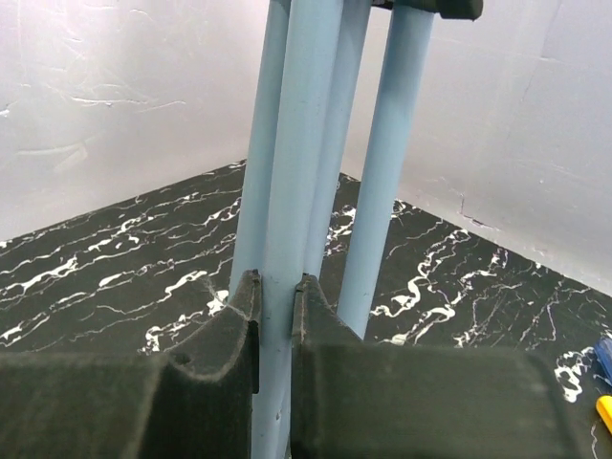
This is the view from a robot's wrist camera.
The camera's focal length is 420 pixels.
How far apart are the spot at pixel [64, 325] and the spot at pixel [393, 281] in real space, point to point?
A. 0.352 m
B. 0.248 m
A
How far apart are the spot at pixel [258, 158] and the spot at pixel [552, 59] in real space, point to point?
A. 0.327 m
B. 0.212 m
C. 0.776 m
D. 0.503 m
D
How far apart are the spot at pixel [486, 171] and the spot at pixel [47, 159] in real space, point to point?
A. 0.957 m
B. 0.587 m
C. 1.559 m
B
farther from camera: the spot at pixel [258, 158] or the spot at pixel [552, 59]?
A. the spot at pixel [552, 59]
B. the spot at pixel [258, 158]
A
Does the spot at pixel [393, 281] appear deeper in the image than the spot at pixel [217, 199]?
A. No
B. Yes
A
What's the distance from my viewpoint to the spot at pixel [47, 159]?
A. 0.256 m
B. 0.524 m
B
